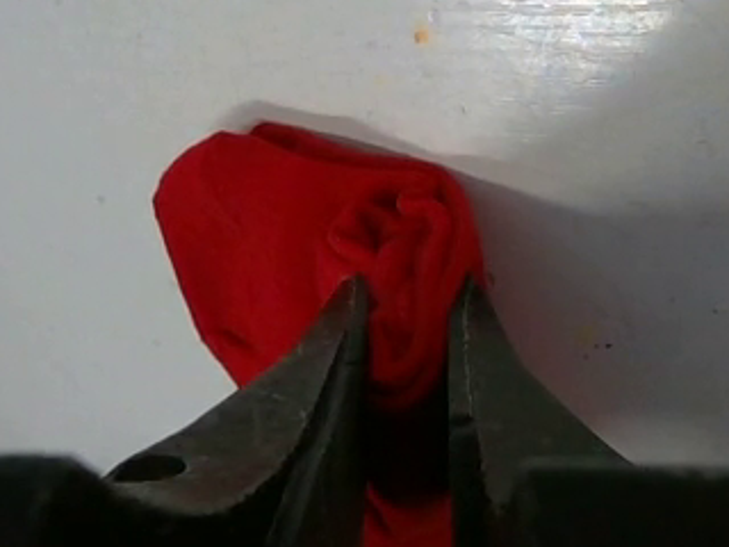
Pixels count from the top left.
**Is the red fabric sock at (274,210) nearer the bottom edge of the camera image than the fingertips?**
no

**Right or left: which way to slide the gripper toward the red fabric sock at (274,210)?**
left

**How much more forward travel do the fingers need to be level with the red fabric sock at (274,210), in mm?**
21

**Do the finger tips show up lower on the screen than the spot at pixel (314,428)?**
no

